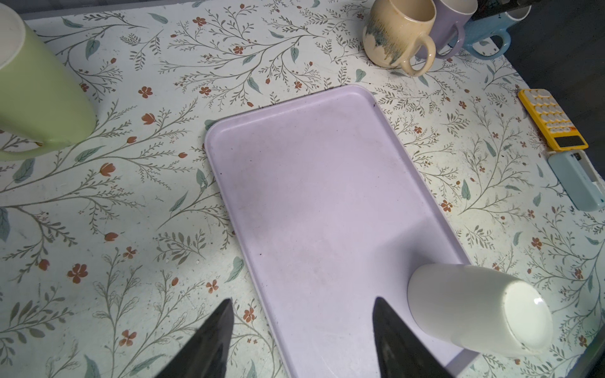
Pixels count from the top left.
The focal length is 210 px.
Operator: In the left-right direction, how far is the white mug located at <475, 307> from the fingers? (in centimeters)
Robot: Right: 16.0 centimeters
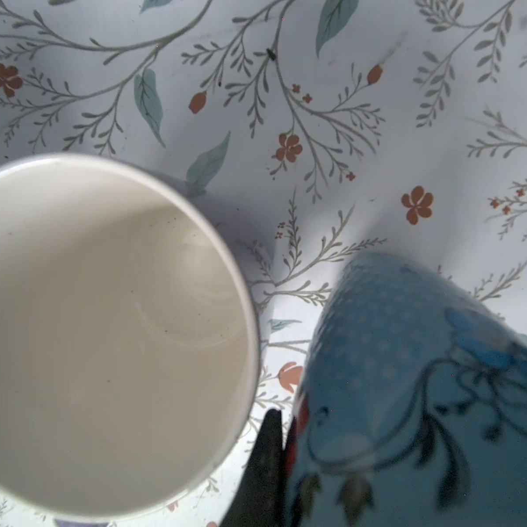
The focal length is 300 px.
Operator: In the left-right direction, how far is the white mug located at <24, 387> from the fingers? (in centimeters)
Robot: Left: 8.0 centimeters
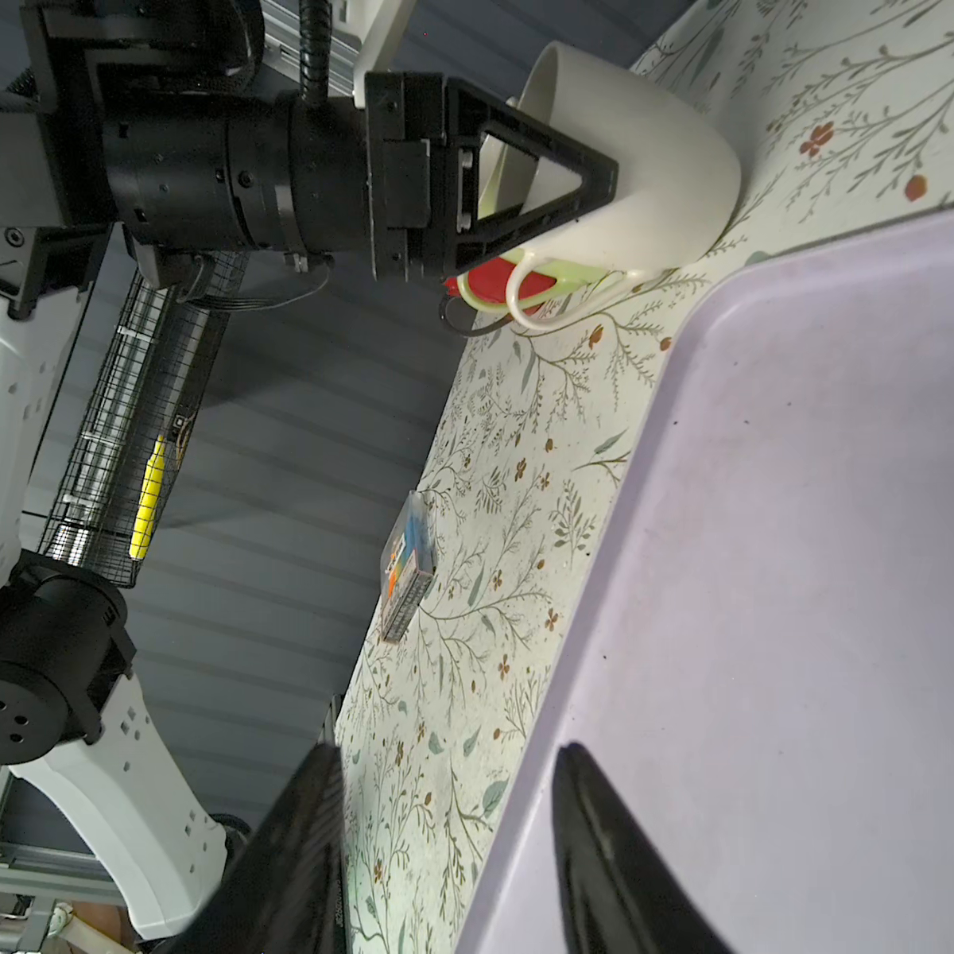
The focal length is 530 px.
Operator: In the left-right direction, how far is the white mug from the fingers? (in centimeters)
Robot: Right: 10.6 centimeters
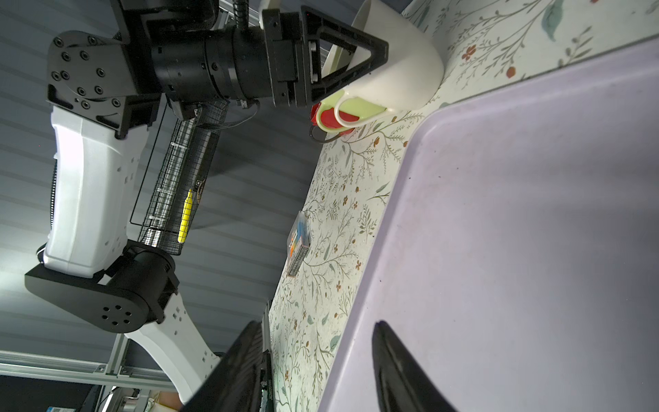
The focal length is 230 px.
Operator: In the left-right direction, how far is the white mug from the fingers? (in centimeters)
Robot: Right: 9.1 centimeters
